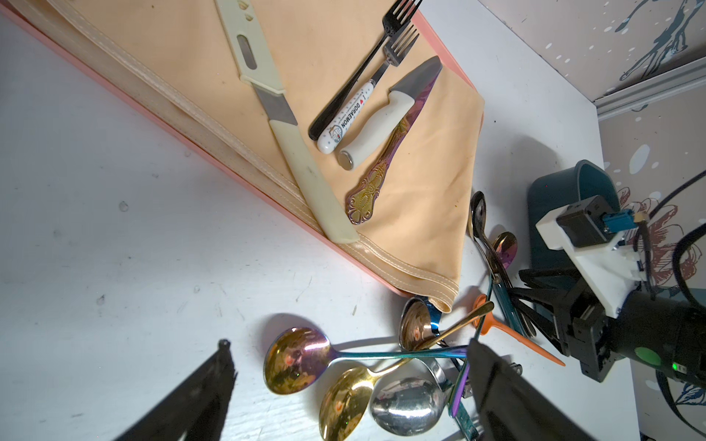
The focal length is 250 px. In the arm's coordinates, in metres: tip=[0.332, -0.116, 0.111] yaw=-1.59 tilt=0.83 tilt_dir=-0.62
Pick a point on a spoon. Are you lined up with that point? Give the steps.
Spoon: pixel (346, 398)
Spot straight below the gripper: (279, 313)
Offset right in the image: about 0.047 m
Offset up in the image: about -0.057 m
Image right, in the arm's axes = (cos(yaw), sin(yaw)) = (cos(-1.59), sin(-1.59)) = (-0.019, -1.000)
Image up, in the arm's axes = (-sin(yaw), cos(yaw)) = (1.000, -0.019)
Move = offset right * image right + offset up * image up = 0.047 * (-0.019, -1.000) + (-0.057) * (1.000, -0.019) = (-0.058, -0.046) m
New position = tip + move = (0.332, -0.116) + (-0.058, -0.046) = (0.274, -0.162) m
Distance to move = sqrt((-0.058)^2 + (-0.046)^2) = 0.074 m
Lined up (within 0.02 m)? 0.074 >= 0.02, so no
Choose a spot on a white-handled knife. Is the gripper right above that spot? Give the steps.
White-handled knife: pixel (258, 72)
Spot straight below the gripper: (279, 313)
Offset right in the image: about -0.027 m
Offset up in the image: about 0.162 m
Image right, in the arm's axes = (cos(yaw), sin(yaw)) = (cos(-1.59), sin(-1.59)) = (-0.019, -1.000)
Image up, in the arm's axes = (-sin(yaw), cos(yaw)) = (1.000, -0.019)
Move = offset right * image right + offset up * image up = -0.027 * (-0.019, -1.000) + 0.162 * (1.000, -0.019) = (0.163, 0.024) m
New position = tip + move = (0.332, -0.116) + (0.163, 0.024) = (0.495, -0.092) m
Distance to move = sqrt(0.163^2 + 0.024^2) = 0.165 m
Lined up (within 0.02 m)? 0.165 >= 0.02, so no
